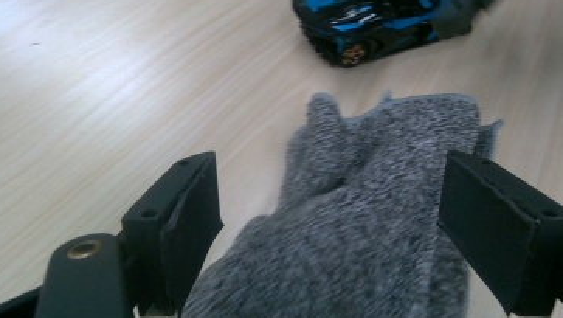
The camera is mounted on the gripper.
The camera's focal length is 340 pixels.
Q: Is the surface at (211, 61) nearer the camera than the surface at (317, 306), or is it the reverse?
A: The surface at (317, 306)
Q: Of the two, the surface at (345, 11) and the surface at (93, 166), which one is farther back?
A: The surface at (345, 11)
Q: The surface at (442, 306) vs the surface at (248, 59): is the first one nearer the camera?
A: Yep
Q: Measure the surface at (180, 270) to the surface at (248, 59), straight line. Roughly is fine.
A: Around 210 millimetres
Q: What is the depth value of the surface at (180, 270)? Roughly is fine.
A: Around 72 millimetres
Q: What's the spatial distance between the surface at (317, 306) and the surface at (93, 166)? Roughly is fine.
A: Around 152 millimetres
